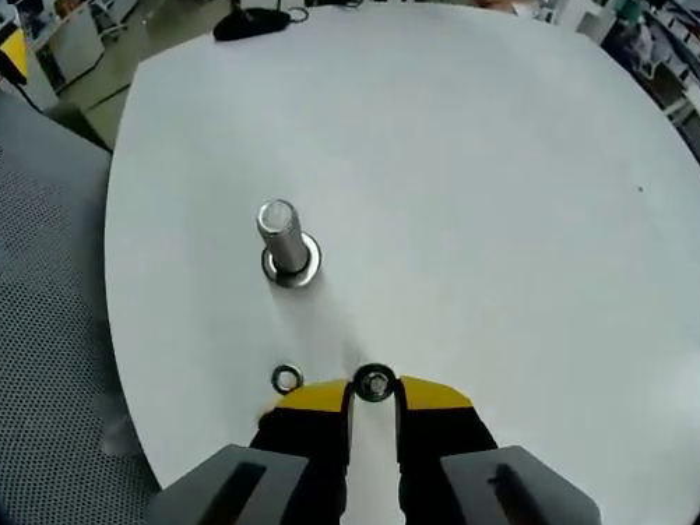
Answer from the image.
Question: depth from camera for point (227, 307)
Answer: roughly 0.181 m

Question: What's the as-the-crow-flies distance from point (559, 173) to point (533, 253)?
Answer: roughly 0.117 m

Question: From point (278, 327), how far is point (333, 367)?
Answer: roughly 0.042 m

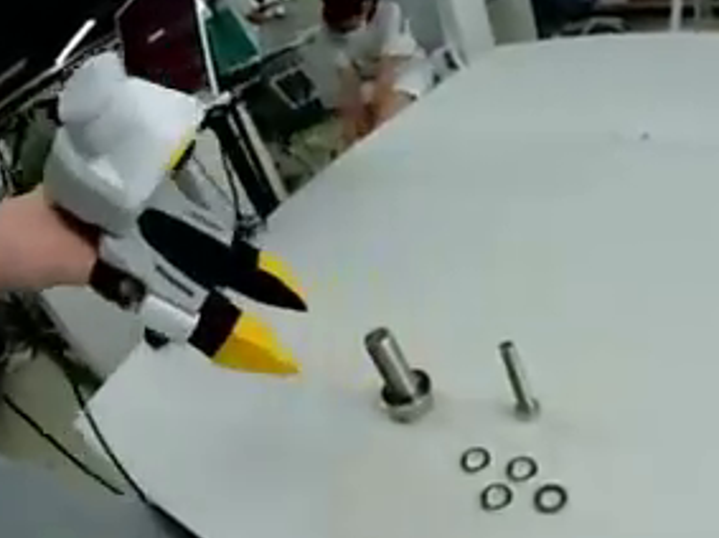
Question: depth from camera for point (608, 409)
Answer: roughly 0.291 m

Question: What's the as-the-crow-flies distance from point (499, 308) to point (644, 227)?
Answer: roughly 0.155 m

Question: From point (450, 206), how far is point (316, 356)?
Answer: roughly 0.238 m

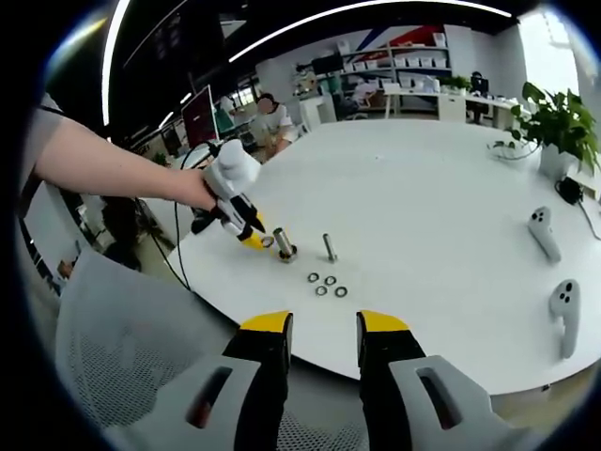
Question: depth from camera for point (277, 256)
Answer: roughly 0.382 m

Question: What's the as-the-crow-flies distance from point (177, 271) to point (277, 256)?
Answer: roughly 0.300 m

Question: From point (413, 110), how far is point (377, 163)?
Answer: roughly 5.150 m

